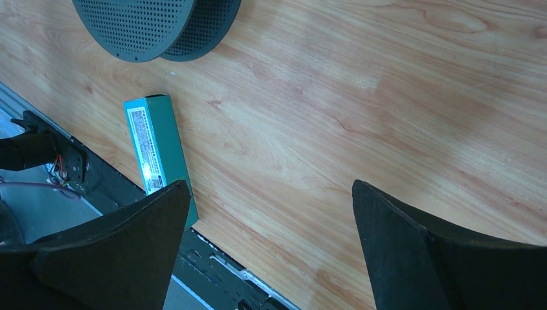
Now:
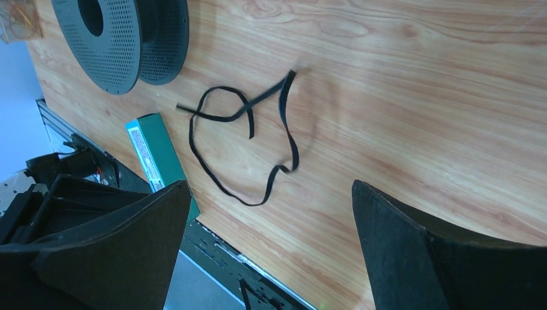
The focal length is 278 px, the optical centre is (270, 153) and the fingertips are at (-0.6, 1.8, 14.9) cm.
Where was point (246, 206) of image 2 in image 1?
[267, 213]
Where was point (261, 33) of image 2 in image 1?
[343, 16]
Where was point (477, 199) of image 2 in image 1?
out of view
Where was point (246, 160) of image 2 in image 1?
[282, 160]
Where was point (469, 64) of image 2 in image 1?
out of view
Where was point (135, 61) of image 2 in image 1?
[179, 21]
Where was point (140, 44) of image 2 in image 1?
[192, 1]
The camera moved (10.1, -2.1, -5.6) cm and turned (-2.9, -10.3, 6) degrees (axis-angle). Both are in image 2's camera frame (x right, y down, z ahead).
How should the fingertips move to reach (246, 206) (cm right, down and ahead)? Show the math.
Same point in image 1: (267, 213)
Lens distortion: small
Corrected for the turn = (267, 213) rotated by (2.9, 10.3, -6) degrees = (323, 197)
Shift in x = 323 - 246 = 77 px
Pixels from centre = 323 - 270 = 53 px
Depth = (focal length × move right - pixels from centre × move ahead) / shift = (278 × 10.1 - 53 × (-5.6)) / 77 = (2807.8 - (-296.8)) / 77 = 3104.6 / 77 = 40.3 cm
Right of the camera = (x - centre x) × depth / focal length = (246 - 270) × 40.3 / 278 = -3.5 cm
Down from the camera = (y - centre y) × depth / focal length = (206 - 153) × 40.3 / 278 = 7.7 cm
From the fingertips = (right, down, depth) - fingertips = (-3.5, 7.7, 40.3) - (-0.6, 1.8, 14.9) = (-2.9, 5.9, 25.4) cm
Between the fingers? no
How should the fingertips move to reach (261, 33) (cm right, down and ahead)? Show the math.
Same point in image 1: (343, 16)
Lens distortion: small
Corrected for the turn = (343, 16) rotated by (2.9, 10.3, -6) degrees = (385, -22)
Shift in x = 385 - 261 = 124 px
Pixels from centre = 385 - 270 = 115 px
Depth = (focal length × move right - pixels from centre × move ahead) / shift = (278 × 10.1 - 115 × (-5.6)) / 124 = (2807.8 - (-644)) / 124 = 3451.8 / 124 = 27.8 cm
Right of the camera = (x - centre x) × depth / focal length = (261 - 270) × 27.8 / 278 = -0.9 cm
Down from the camera = (y - centre y) × depth / focal length = (33 - 153) × 27.8 / 278 = -12.0 cm
From the fingertips = (right, down, depth) - fingertips = (-0.9, -12.0, 27.8) - (-0.6, 1.8, 14.9) = (-0.3, -13.8, 12.9) cm
Between the fingers? no
